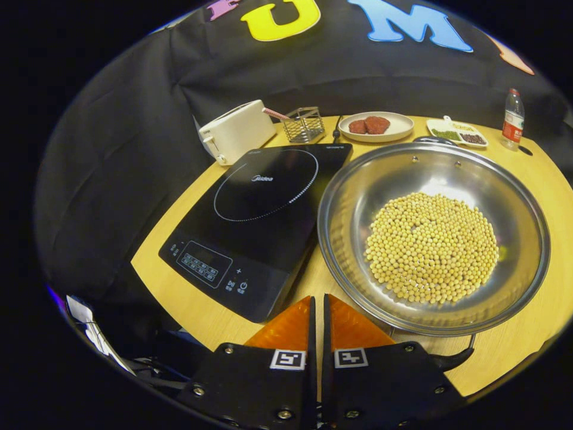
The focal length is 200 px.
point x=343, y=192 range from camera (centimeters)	21.6
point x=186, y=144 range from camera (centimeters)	84.8
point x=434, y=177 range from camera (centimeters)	20.8
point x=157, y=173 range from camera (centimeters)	81.4
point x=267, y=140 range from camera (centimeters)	56.9
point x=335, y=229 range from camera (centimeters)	19.2
